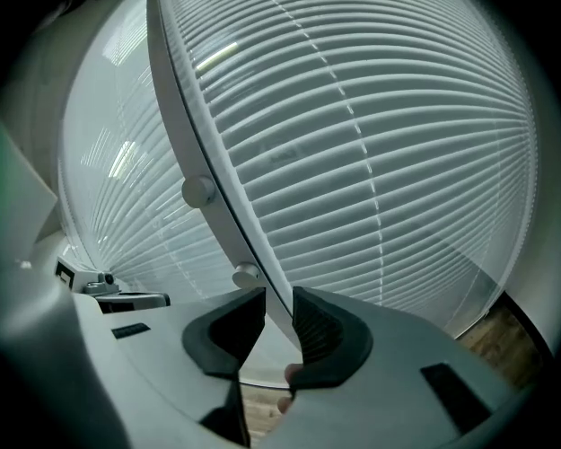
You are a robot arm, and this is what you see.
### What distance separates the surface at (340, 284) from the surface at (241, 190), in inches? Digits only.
8.8

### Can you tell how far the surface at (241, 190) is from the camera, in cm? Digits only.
16.1

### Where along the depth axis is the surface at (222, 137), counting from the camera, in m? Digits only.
0.142

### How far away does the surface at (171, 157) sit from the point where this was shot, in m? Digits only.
0.160

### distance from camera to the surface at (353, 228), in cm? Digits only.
17.5

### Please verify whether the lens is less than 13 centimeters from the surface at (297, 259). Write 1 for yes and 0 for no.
0

